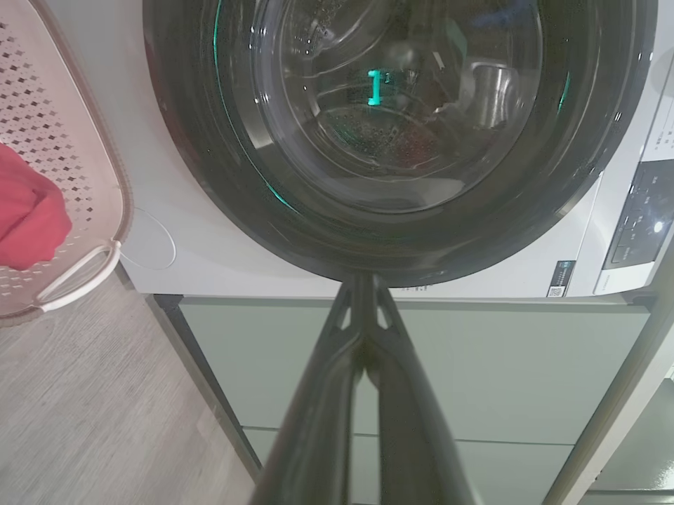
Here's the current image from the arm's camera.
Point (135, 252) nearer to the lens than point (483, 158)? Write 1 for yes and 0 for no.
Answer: 0
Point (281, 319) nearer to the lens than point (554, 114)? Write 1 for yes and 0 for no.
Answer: 0
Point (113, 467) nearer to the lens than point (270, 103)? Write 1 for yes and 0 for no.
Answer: 0
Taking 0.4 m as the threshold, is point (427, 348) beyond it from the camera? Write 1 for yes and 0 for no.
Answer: 1
